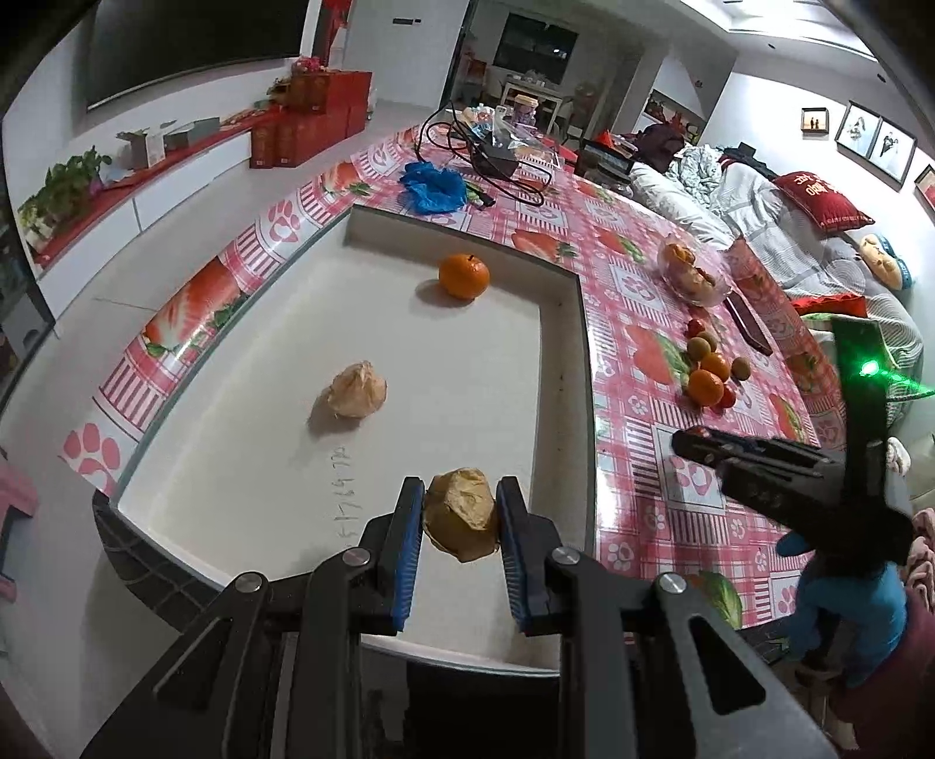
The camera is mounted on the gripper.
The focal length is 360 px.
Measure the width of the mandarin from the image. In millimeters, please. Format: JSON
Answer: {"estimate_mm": 39}
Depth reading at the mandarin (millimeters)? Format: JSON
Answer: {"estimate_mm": 248}
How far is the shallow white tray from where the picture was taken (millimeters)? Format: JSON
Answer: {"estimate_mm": 259}
